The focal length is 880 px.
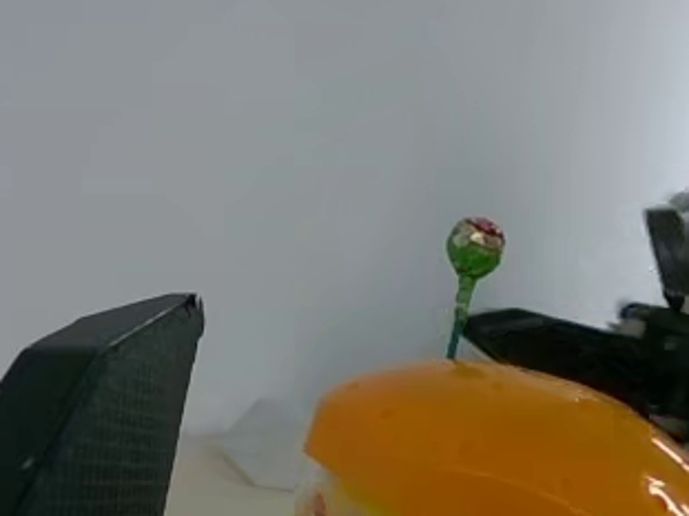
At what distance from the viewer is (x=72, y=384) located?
71 millimetres

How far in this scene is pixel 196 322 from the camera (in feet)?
0.336

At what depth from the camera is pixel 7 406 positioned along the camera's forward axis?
7.0cm

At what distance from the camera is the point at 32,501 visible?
6.3 centimetres

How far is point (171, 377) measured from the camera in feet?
0.309
